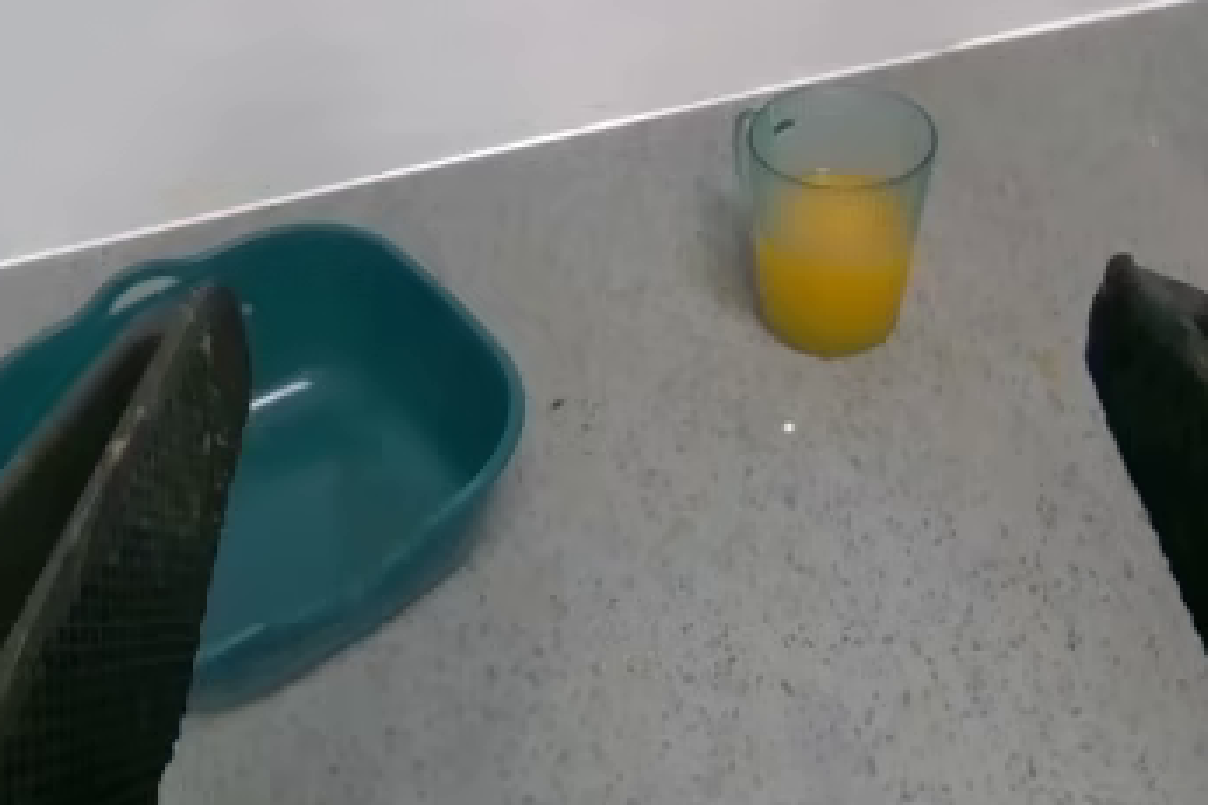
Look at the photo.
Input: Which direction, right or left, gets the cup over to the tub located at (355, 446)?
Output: left
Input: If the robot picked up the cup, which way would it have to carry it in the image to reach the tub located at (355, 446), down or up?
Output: down
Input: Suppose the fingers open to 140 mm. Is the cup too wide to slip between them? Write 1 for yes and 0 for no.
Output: 0
